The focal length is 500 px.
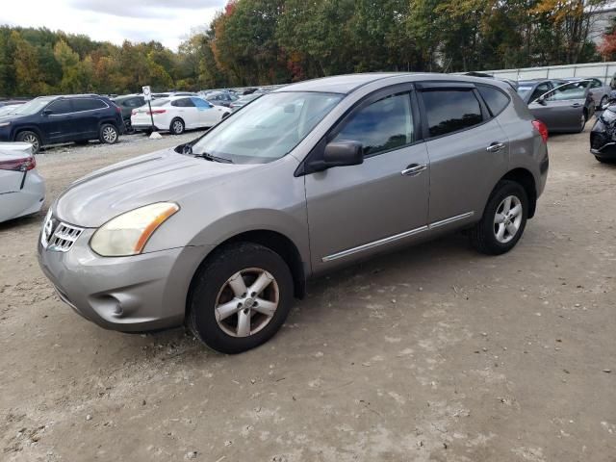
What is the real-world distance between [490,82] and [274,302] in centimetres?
302

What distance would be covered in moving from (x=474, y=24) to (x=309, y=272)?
3747 centimetres

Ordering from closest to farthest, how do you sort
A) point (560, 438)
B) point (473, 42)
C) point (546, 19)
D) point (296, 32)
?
point (560, 438) < point (546, 19) < point (473, 42) < point (296, 32)

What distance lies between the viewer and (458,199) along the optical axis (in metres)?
4.24

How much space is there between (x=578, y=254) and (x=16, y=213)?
6624 millimetres

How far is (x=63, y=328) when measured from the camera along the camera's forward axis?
3785 mm

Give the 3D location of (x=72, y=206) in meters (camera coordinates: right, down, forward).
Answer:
(-1.52, -0.16, 3.23)

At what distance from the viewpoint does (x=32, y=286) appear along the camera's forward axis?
4641 mm

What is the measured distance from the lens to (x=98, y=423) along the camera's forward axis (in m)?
2.72

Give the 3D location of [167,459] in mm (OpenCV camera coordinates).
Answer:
(-679, 1109, 2432)

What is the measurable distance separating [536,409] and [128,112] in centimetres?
2098

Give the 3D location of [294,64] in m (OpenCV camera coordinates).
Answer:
(-1.67, -19.97, 59.94)

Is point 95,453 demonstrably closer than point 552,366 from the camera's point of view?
Yes

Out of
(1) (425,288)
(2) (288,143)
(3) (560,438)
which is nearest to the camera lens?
(3) (560,438)

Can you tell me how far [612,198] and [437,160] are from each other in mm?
4003

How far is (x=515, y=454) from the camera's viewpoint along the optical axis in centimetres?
235

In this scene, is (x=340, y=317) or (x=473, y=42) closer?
(x=340, y=317)

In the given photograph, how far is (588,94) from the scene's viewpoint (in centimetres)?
1304

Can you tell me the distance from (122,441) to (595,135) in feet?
28.8

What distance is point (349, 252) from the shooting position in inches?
144

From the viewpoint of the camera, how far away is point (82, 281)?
2.86 meters

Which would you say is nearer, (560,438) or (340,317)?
(560,438)

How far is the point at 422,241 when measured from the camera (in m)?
4.15
